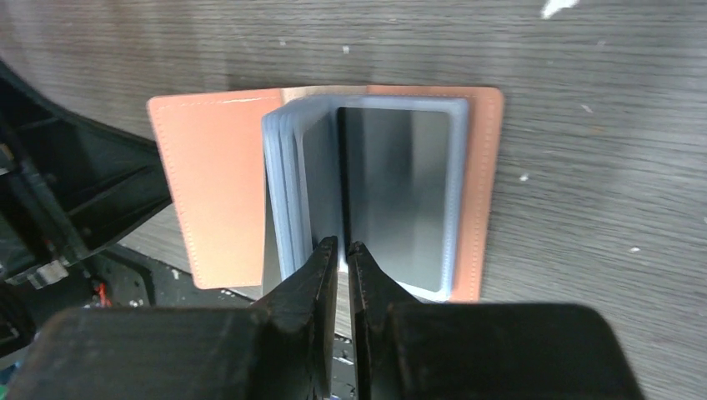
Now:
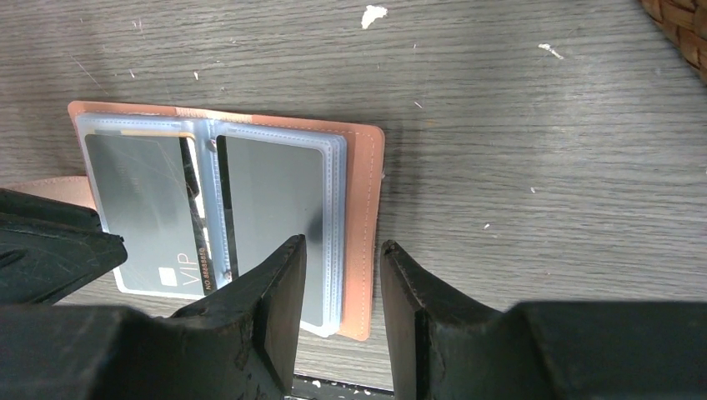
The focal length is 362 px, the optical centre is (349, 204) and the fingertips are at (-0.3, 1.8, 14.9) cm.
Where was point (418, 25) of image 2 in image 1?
[613, 20]
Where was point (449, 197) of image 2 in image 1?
[597, 212]
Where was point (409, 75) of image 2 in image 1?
[586, 75]
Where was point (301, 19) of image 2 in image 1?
[473, 2]
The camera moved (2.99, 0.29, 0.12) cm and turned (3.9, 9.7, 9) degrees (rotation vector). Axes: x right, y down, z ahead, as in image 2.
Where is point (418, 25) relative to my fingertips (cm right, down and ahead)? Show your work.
In image 1: (613, 20)
Lens distortion: small
Corrected for the turn = (613, 20) rotated by (-3.9, -9.7, -9) degrees = (497, 35)
Disparity in x = 497 - 418 = 79 px
Pixels from centre = 497 - 349 = 148 px
Depth = (focal length × move right - pixels from centre × move ahead) / disparity = (362 × 2.99 - 148 × 0.12) / 79 = (1082.38 - 17.76) / 79 = 1064.62 / 79 = 13.5 cm
Right of the camera = (x - centre x) × depth / focal length = (418 - 349) × 13.5 / 362 = 2.6 cm
Down from the camera = (y - centre y) × depth / focal length = (25 - 204) × 13.5 / 362 = -6.7 cm
Offset = (right, down, depth) - fingertips = (2.6, -6.7, 13.5) - (-0.3, 1.8, 14.9) = (2.9, -8.5, -1.4) cm
Is that point where the fingertips would close? no
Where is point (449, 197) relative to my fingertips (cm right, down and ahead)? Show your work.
In image 1: (597, 212)
Lens distortion: small
Corrected for the turn = (597, 212) rotated by (-3.9, -9.7, -9) degrees = (516, 204)
Disparity in x = 516 - 449 = 67 px
Pixels from centre = 516 - 349 = 167 px
Depth = (focal length × move right - pixels from centre × move ahead) / disparity = (362 × 2.99 - 167 × 0.12) / 67 = (1082.38 - 20.04) / 67 = 1062.34 / 67 = 15.9 cm
Right of the camera = (x - centre x) × depth / focal length = (449 - 349) × 15.9 / 362 = 4.4 cm
Down from the camera = (y - centre y) × depth / focal length = (197 - 204) × 15.9 / 362 = -0.3 cm
Offset = (right, down, depth) - fingertips = (4.4, -0.3, 15.9) - (-0.3, 1.8, 14.9) = (4.7, -2.1, 1.0) cm
Is that point where the fingertips would close? no
